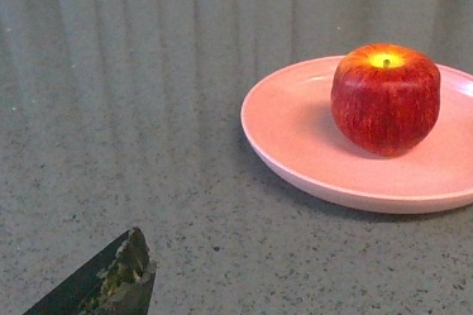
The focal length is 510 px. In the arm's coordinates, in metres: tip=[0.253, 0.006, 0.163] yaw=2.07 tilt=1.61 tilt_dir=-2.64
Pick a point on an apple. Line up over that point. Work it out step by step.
Apple: pixel (385, 100)
Going straight down, the gripper lands: below the picture
Gap right in the picture ≈ 0.041 m
Gap up in the picture ≈ 0.196 m
Picture right, in the arm's axes = (cos(yaw), sin(yaw)) = (cos(2.07), sin(2.07)) = (-0.479, 0.878)
Picture up, in the arm's axes = (-sin(yaw), cos(yaw)) = (-0.878, -0.479)
Move = gap right × picture right + gap up × picture up = 0.041 × (-0.479, 0.878) + 0.196 × (-0.878, -0.479) = (-0.192, -0.058) m
Target = tip + move = (0.253, 0.006) + (-0.192, -0.058) = (0.061, -0.052) m
Distance to move = √((-0.192)² + (-0.058)²) = 0.201 m
Already lined up (within 0.02 m)? 0.201 ≥ 0.02, so no
